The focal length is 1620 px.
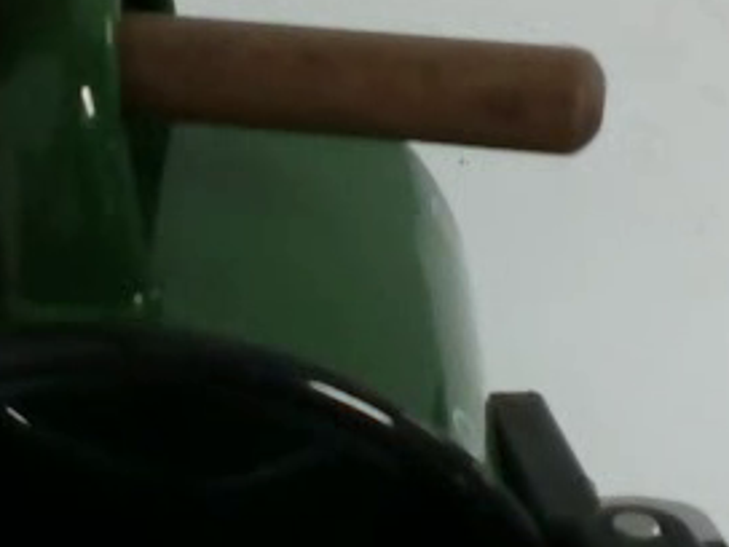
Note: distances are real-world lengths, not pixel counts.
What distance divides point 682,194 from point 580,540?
0.282m

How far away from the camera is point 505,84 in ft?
0.476

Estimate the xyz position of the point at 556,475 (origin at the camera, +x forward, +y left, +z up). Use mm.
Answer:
(170, -20, -21)

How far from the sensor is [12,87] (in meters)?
0.151

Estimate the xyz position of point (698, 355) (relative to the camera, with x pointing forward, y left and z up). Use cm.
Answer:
(39.8, -7.9, -2.0)

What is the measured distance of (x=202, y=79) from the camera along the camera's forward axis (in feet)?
0.503

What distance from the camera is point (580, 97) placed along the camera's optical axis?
5.68 inches

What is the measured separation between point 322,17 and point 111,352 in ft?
0.872

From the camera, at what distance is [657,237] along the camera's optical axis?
412 millimetres

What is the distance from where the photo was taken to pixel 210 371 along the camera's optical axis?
0.140m

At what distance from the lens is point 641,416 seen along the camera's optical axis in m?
0.380

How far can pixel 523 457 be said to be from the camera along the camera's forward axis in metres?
0.175

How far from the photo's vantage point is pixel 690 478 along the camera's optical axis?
14.85 inches

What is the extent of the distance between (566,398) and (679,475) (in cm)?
3.1

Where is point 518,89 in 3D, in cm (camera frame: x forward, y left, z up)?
(14.5, -1.3, 1.6)
